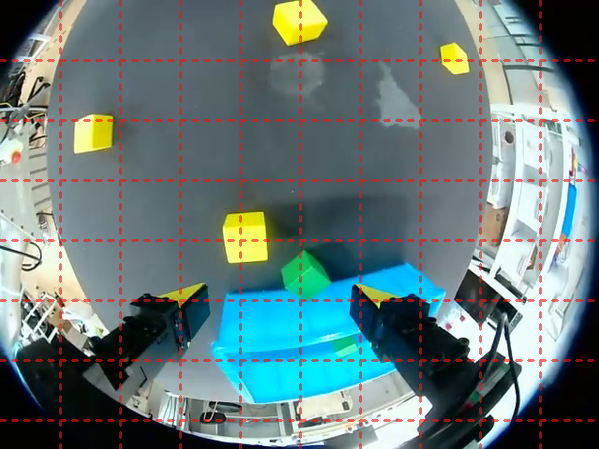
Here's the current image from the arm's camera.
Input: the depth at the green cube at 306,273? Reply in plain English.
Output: 5.9 inches, roughly.
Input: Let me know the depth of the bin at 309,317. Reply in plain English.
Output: Roughly 5.8 inches from the viewpoint.
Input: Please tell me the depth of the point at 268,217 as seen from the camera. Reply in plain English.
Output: 6.3 inches from the camera.
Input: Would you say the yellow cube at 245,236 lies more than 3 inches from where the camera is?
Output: yes
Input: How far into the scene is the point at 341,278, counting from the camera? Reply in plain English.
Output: Looks like 7.5 inches.
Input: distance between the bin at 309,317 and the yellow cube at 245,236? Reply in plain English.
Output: 3.3 inches
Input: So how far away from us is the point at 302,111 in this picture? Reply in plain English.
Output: Roughly 5.3 inches from the viewpoint.
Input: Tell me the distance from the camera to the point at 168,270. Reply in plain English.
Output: It's roughly 6.5 inches from the lens.
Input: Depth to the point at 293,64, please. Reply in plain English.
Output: About 4.7 inches.
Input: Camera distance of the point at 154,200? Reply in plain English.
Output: Around 5.6 inches.
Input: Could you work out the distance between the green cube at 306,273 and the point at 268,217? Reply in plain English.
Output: Around 2.1 inches, point to point.
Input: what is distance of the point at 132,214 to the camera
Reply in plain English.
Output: Around 5.6 inches.
